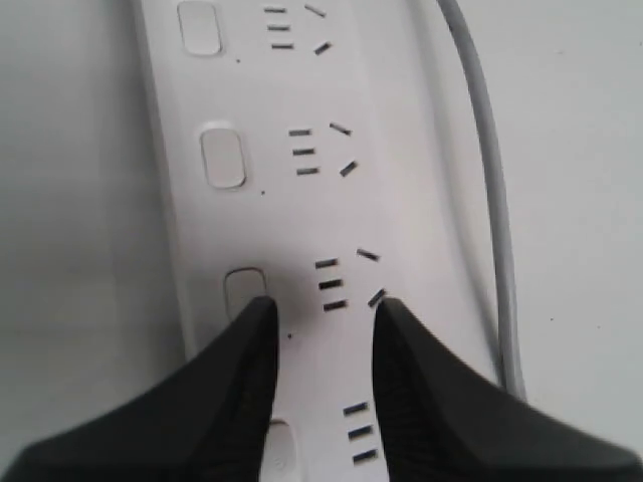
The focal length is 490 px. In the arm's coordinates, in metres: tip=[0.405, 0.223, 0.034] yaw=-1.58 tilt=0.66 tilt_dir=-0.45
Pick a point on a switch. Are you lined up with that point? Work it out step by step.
Switch: at (240, 285)
Where the gripper would land if lowered straight down: (298, 354)
Gap right in the picture ≈ -0.018 m
Gap up in the picture ≈ 0.019 m
Picture right, in the arm's axes = (cos(yaw), sin(yaw)) = (cos(-1.58), sin(-1.58)) = (-0.009, -1.000)
Picture up, in the arm's axes = (-sin(yaw), cos(yaw)) = (1.000, -0.009)
Move = gap right × picture right + gap up × picture up = -0.018 × (-0.009, -1.000) + 0.019 × (1.000, -0.009) = (0.019, 0.018) m
Goal = tip + move = (0.405, 0.223) + (0.019, 0.018) = (0.424, 0.241) m
Distance to move = √(0.019² + 0.018²) = 0.026 m
Lined up (within 0.02 m)? 0.026 ≥ 0.02, so no
